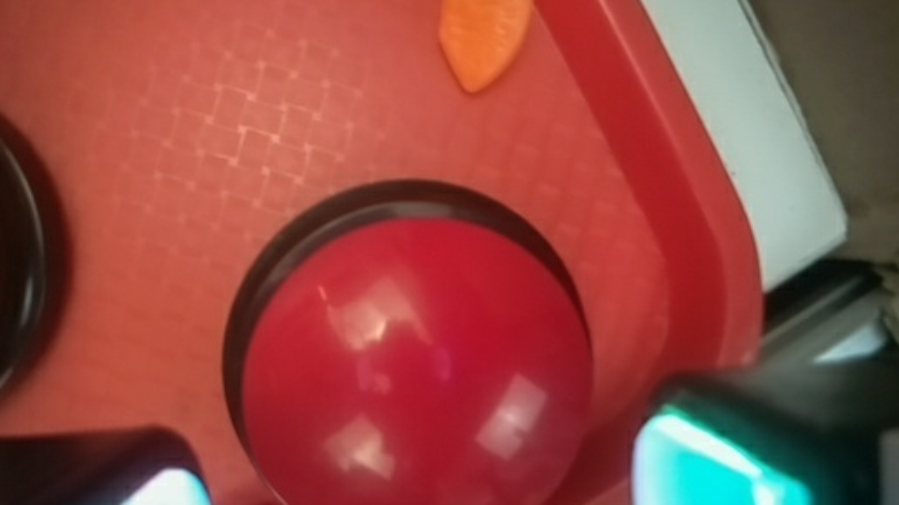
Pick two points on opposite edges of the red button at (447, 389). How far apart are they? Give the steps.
Actual span: about 7.0 cm
Edges: (241, 389), (589, 389)
Span in the image = 589 - 241 = 348 px
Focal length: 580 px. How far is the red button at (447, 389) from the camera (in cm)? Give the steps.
Depth = focal length * actual span / span in the image = 580 * 7.0 / 348 = 11.7 cm
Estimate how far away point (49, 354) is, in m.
0.136
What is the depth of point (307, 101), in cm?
14.2
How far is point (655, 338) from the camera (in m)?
0.157
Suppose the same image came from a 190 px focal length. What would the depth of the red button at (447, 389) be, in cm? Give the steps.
Depth = focal length * actual span / span in the image = 190 * 7.0 / 348 = 3.8 cm
